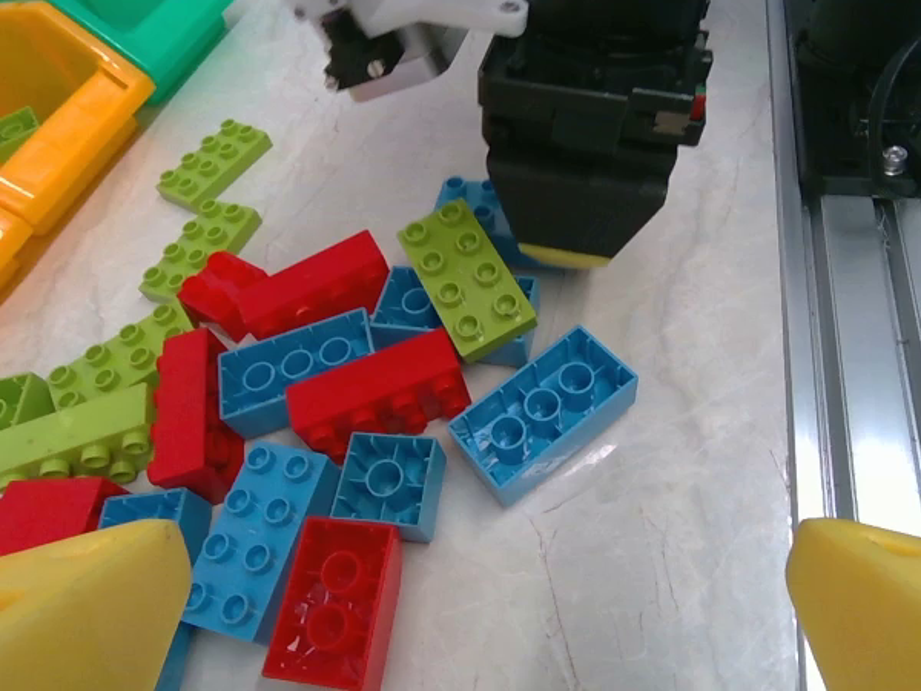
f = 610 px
What's the sideways direction that gets the gripper in line with the studded blue brick seen at <284, 484>?
1) left 2) right
Answer: 1
Is the lime brick seen at <482, 307> aligned with the gripper's forward direction to within 3.5cm?
1) Yes 2) No
Answer: 1
can you tell me if the lime brick seen at <482, 307> is down or up from the studded blue brick seen at <284, 484> in the picture?
1) down 2) up
Answer: 2
